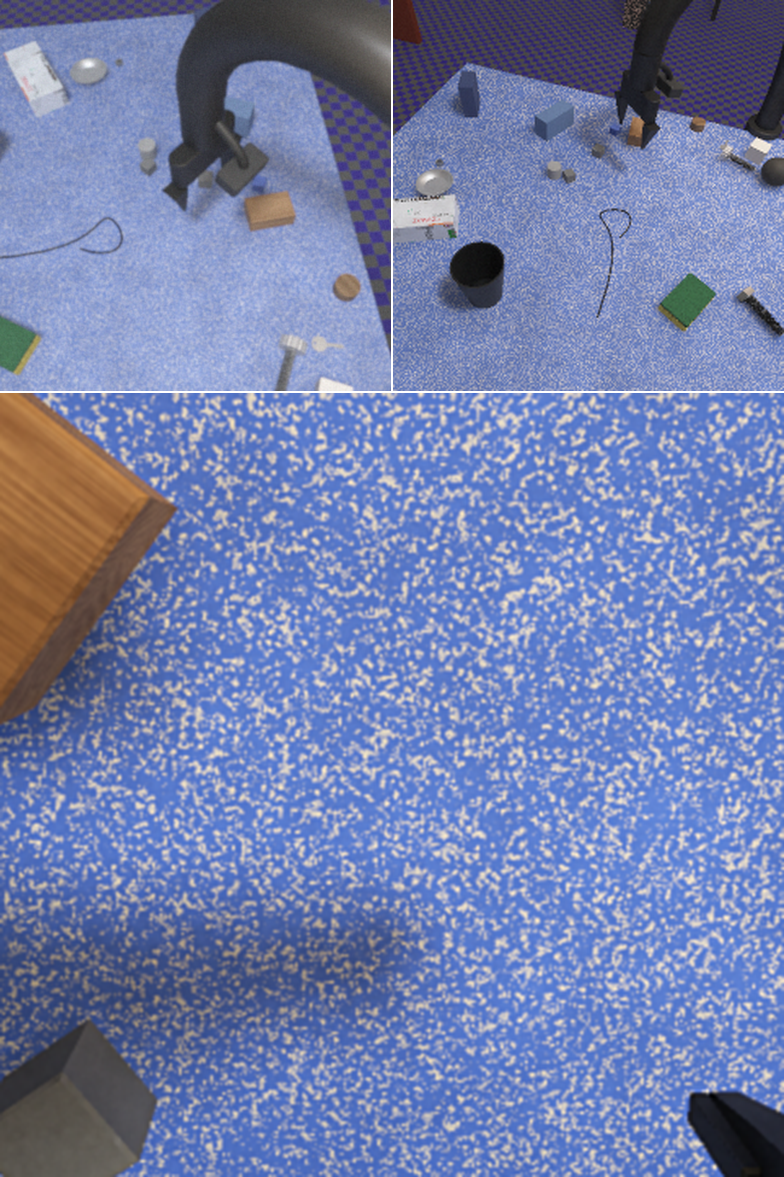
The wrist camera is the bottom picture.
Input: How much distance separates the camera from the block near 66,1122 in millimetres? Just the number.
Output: 179
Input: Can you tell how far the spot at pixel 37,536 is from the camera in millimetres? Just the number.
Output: 146
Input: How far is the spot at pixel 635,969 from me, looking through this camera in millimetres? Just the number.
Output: 206
